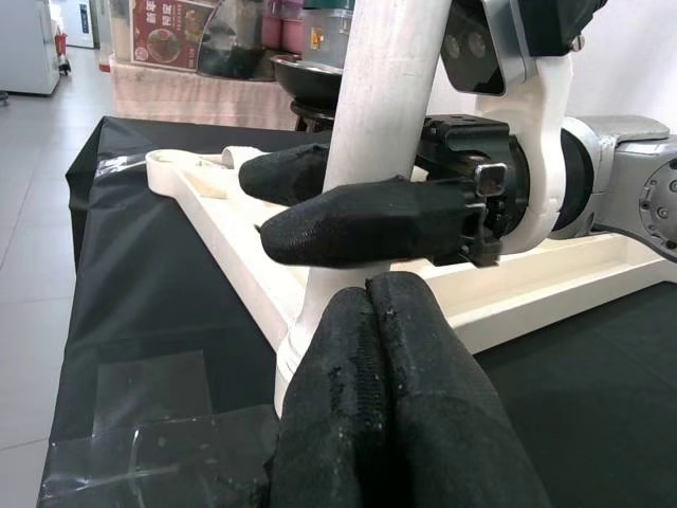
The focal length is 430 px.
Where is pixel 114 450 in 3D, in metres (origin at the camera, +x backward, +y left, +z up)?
(-0.186, 0.099, -0.085)

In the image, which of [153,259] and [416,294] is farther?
[153,259]

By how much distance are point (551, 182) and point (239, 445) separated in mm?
175

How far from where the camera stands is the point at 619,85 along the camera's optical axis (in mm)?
709

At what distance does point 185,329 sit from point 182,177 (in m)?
0.18

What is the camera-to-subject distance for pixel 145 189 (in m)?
0.42

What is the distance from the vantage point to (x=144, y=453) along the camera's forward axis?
18.7 cm

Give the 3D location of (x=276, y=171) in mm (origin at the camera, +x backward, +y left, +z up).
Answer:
(-174, 27, 34)

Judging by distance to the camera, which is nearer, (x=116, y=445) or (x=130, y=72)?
(x=116, y=445)

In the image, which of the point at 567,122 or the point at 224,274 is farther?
the point at 224,274

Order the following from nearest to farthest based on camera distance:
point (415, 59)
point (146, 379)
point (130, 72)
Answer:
1. point (415, 59)
2. point (146, 379)
3. point (130, 72)

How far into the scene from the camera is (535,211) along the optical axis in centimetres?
16.3

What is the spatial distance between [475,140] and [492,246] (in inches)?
1.56

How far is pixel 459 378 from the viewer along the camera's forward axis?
0.202 ft

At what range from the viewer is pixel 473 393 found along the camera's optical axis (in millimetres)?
60

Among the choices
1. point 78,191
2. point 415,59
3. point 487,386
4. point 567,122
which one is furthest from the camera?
point 78,191

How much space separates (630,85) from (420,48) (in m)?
0.75

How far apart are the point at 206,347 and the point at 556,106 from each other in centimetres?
21.3

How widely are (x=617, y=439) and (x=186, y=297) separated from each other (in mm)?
276

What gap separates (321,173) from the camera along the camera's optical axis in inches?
6.82

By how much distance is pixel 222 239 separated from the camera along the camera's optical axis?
1.015 feet

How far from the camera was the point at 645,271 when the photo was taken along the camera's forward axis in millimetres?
390

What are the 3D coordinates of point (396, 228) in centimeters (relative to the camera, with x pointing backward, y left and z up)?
(-12.5, -1.6, 0.8)
